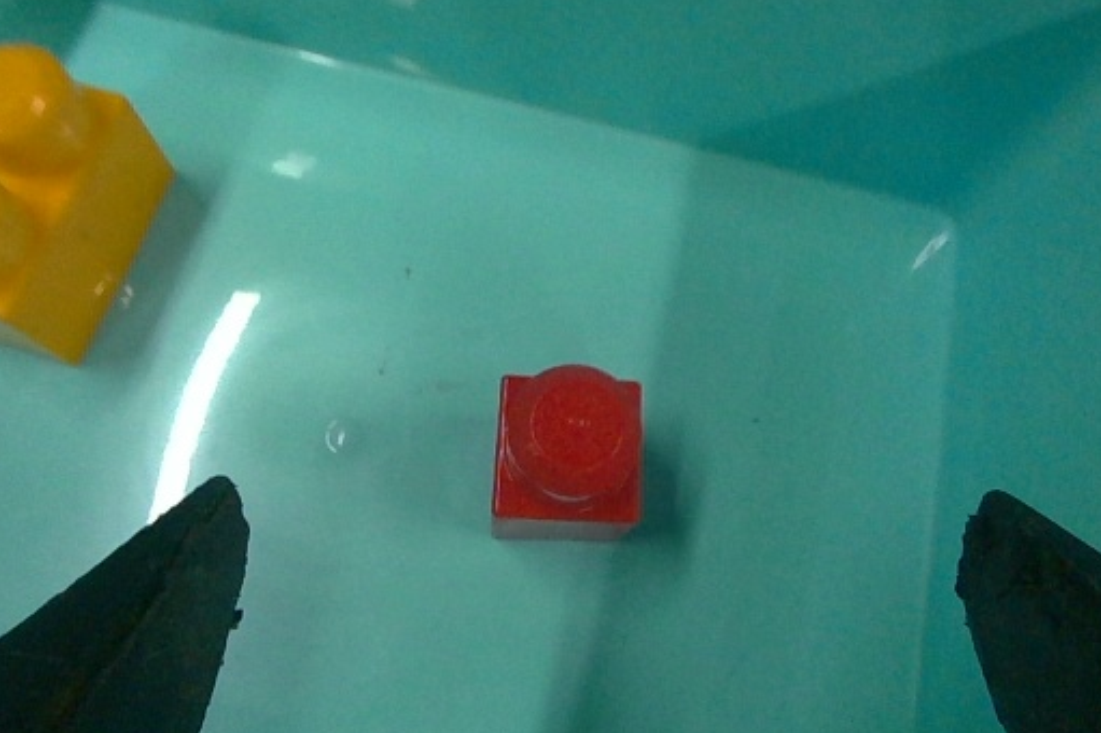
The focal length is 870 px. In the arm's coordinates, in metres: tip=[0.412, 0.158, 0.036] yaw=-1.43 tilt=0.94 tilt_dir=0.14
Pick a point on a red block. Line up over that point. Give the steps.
Red block: pixel (567, 455)
Where the gripper would land: (555, 608)
Gap right in the picture ≈ 0.000 m
Gap up in the picture ≈ 0.021 m
Picture right, in the arm's axes = (cos(yaw), sin(yaw)) = (cos(-1.43), sin(-1.43)) = (0.140, -0.990)
Picture up, in the arm's axes = (-sin(yaw), cos(yaw)) = (0.990, 0.140)
Move = gap right * picture right + gap up * picture up = 0.000 * (0.140, -0.990) + 0.021 * (0.990, 0.140) = (0.021, 0.003) m
Target = tip + move = (0.412, 0.158) + (0.021, 0.003) = (0.433, 0.161) m
Length of the move = sqrt(0.021^2 + 0.003^2) = 0.021 m
Lined up to begin with (within 0.02 m)? 0.021 >= 0.02, so no
